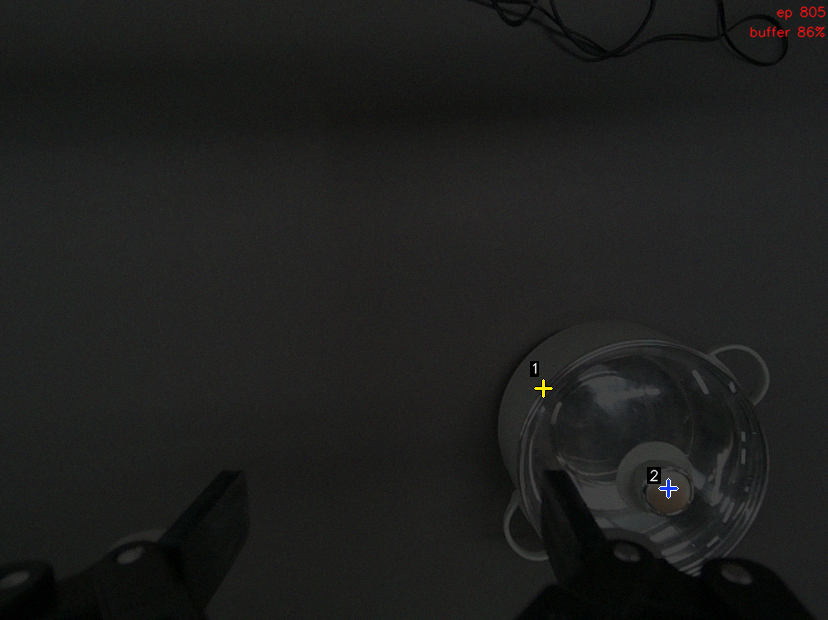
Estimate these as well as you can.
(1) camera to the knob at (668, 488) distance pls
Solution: About 16.6 inches.
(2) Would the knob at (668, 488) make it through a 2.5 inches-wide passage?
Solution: Yes.
